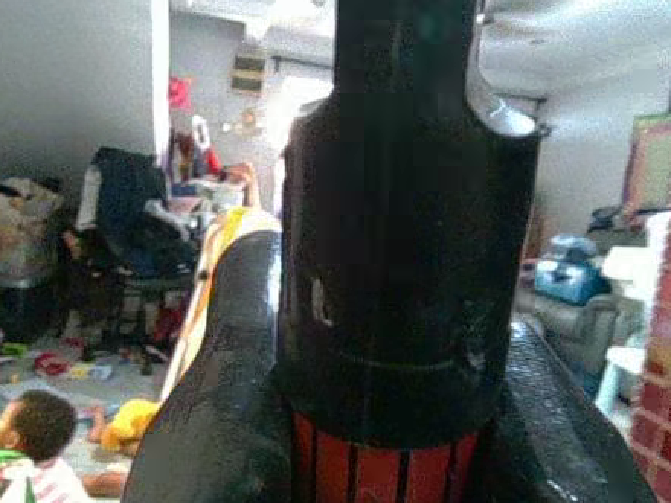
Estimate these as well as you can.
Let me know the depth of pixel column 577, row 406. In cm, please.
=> 6.3 centimetres from the camera.
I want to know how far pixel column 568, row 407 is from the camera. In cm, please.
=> That's 6.2 centimetres.
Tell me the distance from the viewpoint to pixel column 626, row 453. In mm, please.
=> It's about 61 millimetres away.
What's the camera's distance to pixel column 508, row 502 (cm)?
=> That's 5.8 centimetres.
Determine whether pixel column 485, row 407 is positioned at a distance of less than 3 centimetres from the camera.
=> No
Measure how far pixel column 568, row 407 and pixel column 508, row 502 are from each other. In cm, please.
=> approx 1.1 centimetres
